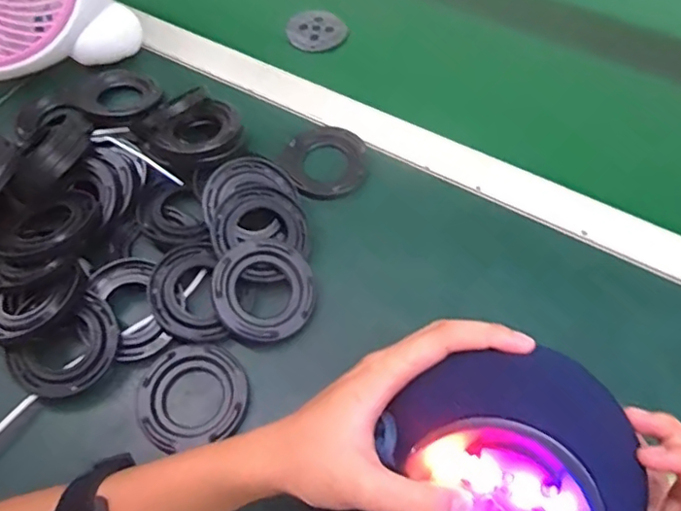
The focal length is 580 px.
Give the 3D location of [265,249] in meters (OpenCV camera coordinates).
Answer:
(-0.055, -0.005, 0.424)

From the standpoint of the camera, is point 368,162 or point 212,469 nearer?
point 212,469

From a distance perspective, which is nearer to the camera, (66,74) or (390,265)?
(390,265)

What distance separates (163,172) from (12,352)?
18.1 centimetres

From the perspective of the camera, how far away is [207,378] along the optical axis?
405 mm

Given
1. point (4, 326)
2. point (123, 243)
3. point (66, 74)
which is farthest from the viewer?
point (66, 74)

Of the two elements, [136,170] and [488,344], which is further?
[136,170]

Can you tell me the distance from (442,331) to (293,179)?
23.1 centimetres

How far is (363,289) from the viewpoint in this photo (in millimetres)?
456

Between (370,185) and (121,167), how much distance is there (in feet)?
0.66

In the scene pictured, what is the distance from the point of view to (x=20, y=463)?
1.250 feet

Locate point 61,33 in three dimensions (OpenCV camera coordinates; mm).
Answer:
(-252, -201, 517)

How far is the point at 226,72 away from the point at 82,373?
0.32 m

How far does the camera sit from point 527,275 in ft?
1.47

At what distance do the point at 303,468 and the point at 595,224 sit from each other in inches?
12.73

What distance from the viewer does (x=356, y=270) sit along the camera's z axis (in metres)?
0.46

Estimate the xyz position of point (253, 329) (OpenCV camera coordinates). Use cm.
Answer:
(-6.2, 5.3, 40.8)

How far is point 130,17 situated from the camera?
551mm

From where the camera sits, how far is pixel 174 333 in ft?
1.36

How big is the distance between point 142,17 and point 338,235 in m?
0.33

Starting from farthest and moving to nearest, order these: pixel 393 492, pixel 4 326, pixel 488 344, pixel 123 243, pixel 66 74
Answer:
pixel 66 74 → pixel 123 243 → pixel 4 326 → pixel 488 344 → pixel 393 492

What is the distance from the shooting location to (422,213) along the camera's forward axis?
0.48 metres

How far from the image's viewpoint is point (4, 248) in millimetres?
415
